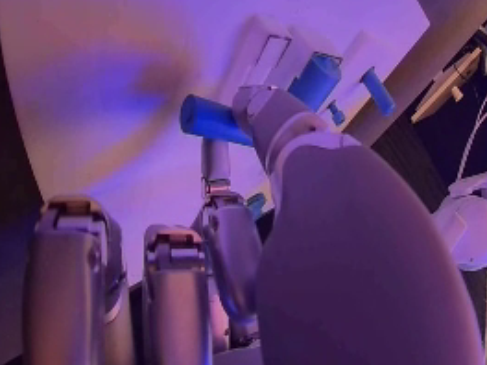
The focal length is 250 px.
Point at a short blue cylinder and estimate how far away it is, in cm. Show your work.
Position in the image: (320, 76)
Opposite edges: (303, 69), (331, 90)
Size in pixels = √((331 − 303)² + (90 − 69)²) = 35 px
Physical size ≈ 2.2 cm
Distance = focal length × physical size / size in pixels = 250 × 2.2 / 35 = 15.7 cm
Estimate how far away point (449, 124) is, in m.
1.967
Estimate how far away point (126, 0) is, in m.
0.070
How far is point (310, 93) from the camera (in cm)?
15.6
